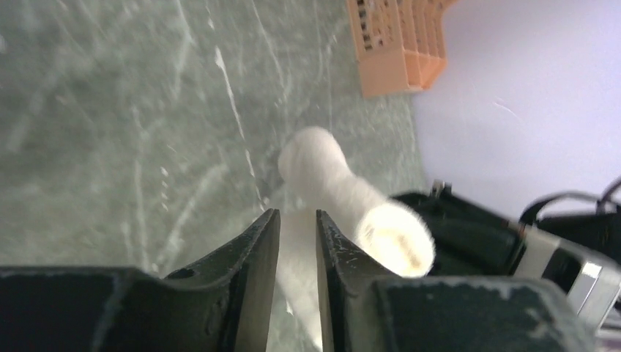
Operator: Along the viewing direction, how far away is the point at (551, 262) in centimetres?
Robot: roughly 22.4 cm
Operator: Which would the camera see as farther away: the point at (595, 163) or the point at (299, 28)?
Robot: the point at (595, 163)
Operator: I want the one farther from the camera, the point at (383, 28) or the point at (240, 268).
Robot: the point at (383, 28)
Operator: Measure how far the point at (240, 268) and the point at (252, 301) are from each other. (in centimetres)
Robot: roughly 1.6 cm
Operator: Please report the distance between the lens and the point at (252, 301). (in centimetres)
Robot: roughly 9.0 cm
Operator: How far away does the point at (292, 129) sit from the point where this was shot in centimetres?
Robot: roughly 42.3 cm
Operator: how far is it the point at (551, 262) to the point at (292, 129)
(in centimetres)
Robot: roughly 30.6 cm
